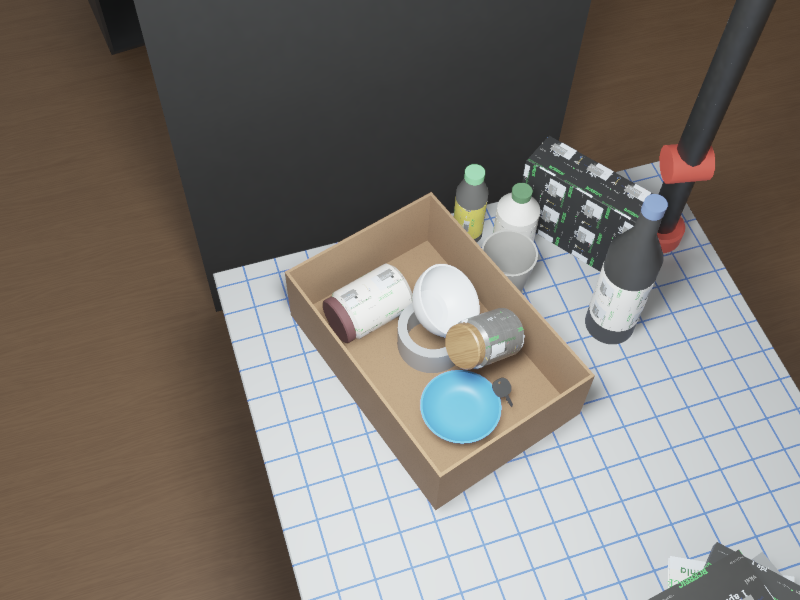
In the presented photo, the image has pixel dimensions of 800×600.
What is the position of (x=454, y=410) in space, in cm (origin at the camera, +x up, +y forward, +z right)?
(-16.0, 143.8, 7.9)

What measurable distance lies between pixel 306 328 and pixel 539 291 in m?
0.37

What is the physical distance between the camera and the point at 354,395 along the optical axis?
1433mm

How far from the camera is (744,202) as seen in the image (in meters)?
2.49

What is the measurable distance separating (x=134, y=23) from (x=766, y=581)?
7.344 feet

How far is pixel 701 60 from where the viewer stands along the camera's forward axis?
2750mm

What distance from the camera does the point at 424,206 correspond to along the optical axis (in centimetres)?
151.7

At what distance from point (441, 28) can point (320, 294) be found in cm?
57.0

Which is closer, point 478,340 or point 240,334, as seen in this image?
point 478,340

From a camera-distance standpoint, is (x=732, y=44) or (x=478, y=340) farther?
(x=478, y=340)

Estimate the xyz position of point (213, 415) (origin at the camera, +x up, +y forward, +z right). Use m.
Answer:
(-0.250, 2.147, -0.404)

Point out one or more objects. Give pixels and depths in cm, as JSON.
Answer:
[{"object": "bowl", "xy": [460, 406], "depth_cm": 144.1}, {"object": "key", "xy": [502, 389], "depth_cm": 142.7}]

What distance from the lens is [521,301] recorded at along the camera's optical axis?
1.42 metres

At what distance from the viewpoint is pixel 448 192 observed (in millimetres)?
2189

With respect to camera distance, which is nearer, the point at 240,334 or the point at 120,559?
the point at 240,334

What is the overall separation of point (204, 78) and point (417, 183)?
0.59m

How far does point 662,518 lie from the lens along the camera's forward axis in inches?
53.70

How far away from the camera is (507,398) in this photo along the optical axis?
142.9cm
